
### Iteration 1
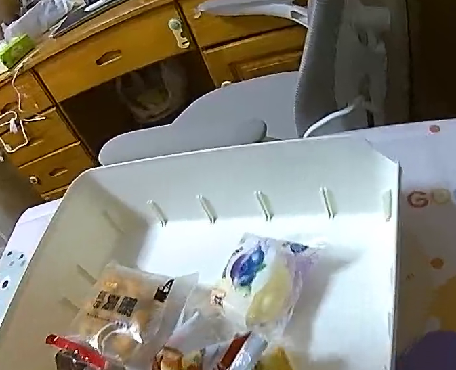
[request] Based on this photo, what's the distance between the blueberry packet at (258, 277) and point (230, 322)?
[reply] about 4.1 centimeters
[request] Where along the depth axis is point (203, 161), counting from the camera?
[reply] about 36.7 centimeters
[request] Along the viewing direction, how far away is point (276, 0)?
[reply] about 91.2 centimeters

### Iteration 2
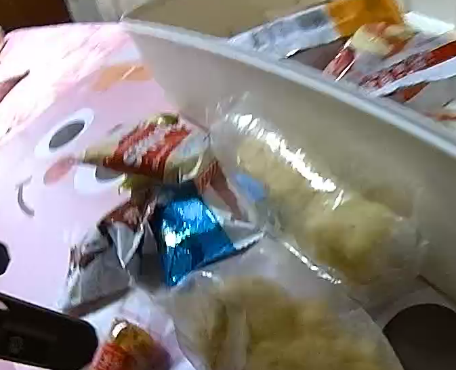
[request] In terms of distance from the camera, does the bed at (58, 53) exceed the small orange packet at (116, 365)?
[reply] yes
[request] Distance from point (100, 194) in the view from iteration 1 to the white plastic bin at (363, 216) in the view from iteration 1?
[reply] about 26.9 centimeters
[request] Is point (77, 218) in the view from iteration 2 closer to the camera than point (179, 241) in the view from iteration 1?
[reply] yes

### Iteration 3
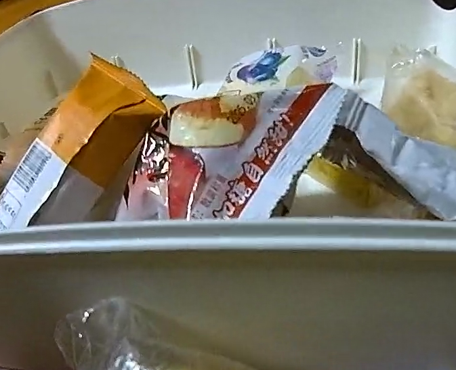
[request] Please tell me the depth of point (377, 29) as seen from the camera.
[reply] about 26.9 centimeters
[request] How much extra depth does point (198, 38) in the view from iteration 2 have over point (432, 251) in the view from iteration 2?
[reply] about 6.1 centimeters
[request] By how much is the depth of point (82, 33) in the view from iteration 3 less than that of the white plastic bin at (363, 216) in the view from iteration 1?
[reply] 4.9 centimeters
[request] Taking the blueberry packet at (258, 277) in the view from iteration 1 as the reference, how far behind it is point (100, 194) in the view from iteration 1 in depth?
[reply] about 13.1 centimeters
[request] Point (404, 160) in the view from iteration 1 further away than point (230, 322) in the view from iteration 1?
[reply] yes
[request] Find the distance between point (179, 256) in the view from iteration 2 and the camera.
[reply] about 19.6 centimeters
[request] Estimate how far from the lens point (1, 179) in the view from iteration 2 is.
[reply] about 38.1 centimeters
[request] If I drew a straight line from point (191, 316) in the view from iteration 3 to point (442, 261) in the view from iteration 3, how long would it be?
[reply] about 5.8 centimeters
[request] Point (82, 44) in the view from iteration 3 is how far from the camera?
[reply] about 30.6 centimeters
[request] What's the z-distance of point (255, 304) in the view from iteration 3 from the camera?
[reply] about 8.8 centimeters
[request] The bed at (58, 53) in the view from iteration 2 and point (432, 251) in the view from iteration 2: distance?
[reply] about 124.9 centimeters
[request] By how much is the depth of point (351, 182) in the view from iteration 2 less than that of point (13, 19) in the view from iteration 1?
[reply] 132.5 centimeters
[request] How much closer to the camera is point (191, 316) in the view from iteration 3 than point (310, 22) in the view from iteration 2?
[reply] 15.2 centimeters
